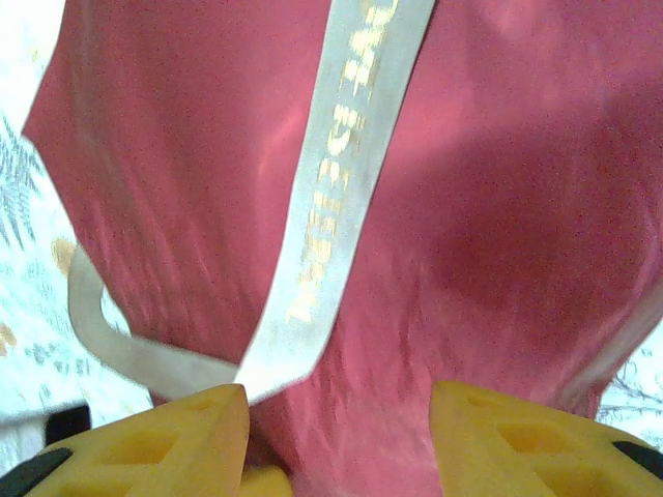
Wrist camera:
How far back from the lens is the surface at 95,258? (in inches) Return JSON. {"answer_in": 10.3}
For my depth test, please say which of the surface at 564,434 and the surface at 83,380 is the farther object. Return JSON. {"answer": "surface at 83,380"}
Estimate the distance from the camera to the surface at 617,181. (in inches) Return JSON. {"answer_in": 4.7}
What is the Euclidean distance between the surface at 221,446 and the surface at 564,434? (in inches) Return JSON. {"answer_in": 2.4}
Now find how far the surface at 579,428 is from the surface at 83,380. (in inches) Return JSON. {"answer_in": 15.2}
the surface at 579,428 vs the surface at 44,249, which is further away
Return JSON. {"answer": "surface at 44,249"}
